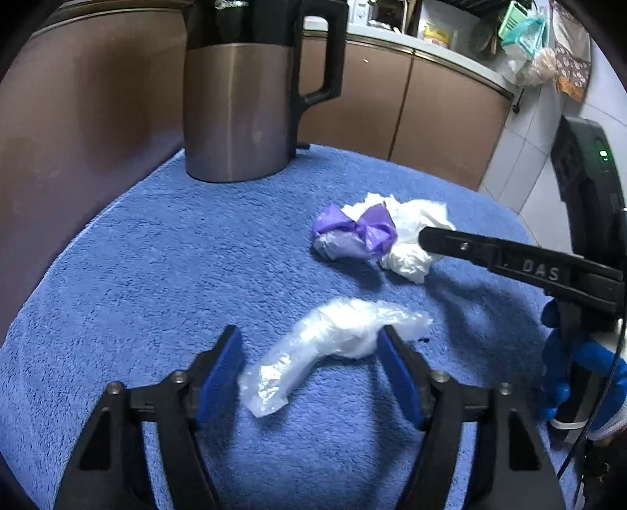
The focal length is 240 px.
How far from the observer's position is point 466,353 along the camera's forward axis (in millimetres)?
137

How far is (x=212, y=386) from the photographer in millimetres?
74

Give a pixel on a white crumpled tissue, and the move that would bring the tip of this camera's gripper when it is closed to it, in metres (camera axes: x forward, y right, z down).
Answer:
(415, 235), offset (0.036, 0.078, -0.056)

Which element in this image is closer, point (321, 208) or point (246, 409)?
point (246, 409)

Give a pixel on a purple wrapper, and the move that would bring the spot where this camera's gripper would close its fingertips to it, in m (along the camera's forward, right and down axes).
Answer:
[352, 232], offset (0.036, 0.030, -0.057)

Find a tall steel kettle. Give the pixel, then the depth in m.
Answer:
(239, 114), 0.210 m

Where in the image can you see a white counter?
(426, 46)

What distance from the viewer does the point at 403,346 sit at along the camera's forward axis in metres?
0.095

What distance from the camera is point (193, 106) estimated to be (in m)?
0.200

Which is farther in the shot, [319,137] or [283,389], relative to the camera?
[319,137]

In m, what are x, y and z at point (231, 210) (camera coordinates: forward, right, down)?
(0.220, -0.076, -0.051)

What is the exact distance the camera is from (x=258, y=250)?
0.186m

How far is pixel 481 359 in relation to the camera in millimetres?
134

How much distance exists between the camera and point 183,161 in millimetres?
294

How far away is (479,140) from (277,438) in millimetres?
1116

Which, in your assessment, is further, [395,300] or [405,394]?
[395,300]

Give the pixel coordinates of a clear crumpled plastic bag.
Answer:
[333,345]

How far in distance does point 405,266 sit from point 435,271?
0.049m

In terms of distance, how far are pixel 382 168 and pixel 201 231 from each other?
26.5 cm

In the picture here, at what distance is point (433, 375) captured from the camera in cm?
7.3

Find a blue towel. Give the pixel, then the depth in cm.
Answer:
(156, 274), 15.8 cm

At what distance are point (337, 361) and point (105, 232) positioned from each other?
0.828ft

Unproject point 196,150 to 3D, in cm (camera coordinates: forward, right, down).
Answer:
(23.7, -13.4, -13.3)
